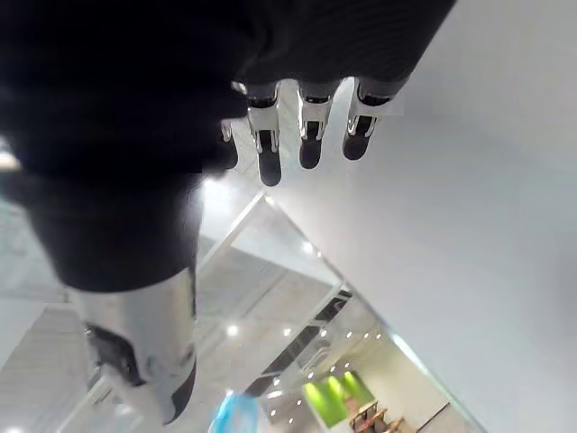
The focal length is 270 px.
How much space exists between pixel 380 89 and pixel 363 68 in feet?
0.074

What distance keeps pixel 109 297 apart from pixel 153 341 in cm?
2.8

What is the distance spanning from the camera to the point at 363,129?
0.420 feet

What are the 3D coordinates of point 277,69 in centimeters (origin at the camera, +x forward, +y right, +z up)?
(6.1, -0.1, 3.5)

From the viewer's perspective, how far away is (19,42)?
0.033 meters

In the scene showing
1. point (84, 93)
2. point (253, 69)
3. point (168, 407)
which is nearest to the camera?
point (84, 93)

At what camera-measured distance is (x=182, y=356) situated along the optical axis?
0.098 metres

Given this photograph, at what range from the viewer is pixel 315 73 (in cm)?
6.4

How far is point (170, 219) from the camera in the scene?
0.052 meters

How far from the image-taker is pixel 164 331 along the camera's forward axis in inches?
3.38

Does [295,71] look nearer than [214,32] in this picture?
No

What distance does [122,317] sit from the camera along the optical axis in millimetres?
75

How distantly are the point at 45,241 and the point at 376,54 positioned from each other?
2.94 inches

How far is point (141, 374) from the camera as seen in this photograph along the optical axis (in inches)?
3.54

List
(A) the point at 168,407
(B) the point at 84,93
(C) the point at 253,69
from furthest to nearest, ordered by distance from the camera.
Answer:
(A) the point at 168,407 > (C) the point at 253,69 > (B) the point at 84,93

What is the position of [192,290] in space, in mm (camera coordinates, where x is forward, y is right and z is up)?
(91, -29, -22)

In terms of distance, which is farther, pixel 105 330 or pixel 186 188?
pixel 105 330

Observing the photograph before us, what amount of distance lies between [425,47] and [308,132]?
0.229ft

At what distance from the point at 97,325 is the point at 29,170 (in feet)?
0.162

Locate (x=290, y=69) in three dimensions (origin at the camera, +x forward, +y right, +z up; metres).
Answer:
(0.061, 0.002, 0.035)

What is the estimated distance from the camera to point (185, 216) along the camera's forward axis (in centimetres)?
5.4
